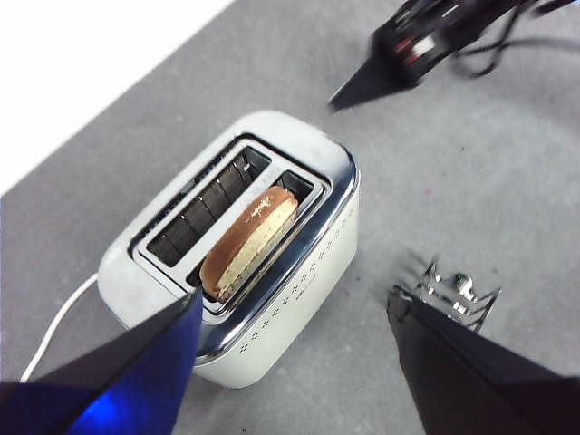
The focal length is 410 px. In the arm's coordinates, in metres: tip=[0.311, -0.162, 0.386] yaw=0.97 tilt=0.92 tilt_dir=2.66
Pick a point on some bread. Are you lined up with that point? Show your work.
Bread: at (250, 242)
Going straight down, the gripper lands at: (352, 420)
Offset right in the image ≈ -0.060 m
Offset up in the image ≈ 0.105 m
Image right, in the arm's axes = (cos(yaw), sin(yaw)) = (cos(0.97), sin(0.97)) = (0.565, 0.825)
Image up, in the arm's axes = (-sin(yaw), cos(yaw)) = (-0.825, 0.565)
Move = offset right · image right + offset up · image up = -0.060 · (0.565, 0.825) + 0.105 · (-0.825, 0.565) = (-0.121, 0.010) m
Goal = tip + move = (0.311, -0.162) + (-0.121, 0.010) = (0.190, -0.152) m
Length of the move = √((-0.121)² + 0.010²) = 0.121 m
Lined up (within 0.02 m)? 0.121 ≥ 0.02, so no
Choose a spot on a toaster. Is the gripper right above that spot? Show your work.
Toaster: at (299, 273)
Going straight down, the gripper lands at: (352, 420)
Offset right in the image ≈ -0.030 m
Offset up in the image ≈ 0.099 m
Image right, in the arm's axes = (cos(yaw), sin(yaw)) = (cos(0.97), sin(0.97)) = (0.565, 0.825)
Image up, in the arm's axes = (-sin(yaw), cos(yaw)) = (-0.825, 0.565)
Move = offset right · image right + offset up · image up = -0.030 · (0.565, 0.825) + 0.099 · (-0.825, 0.565) = (-0.099, 0.031) m
Goal = tip + move = (0.311, -0.162) + (-0.099, 0.031) = (0.212, -0.131) m
Length of the move = √((-0.099)² + 0.031²) = 0.104 m
Lined up (within 0.02 m)? 0.104 ≥ 0.02, so no
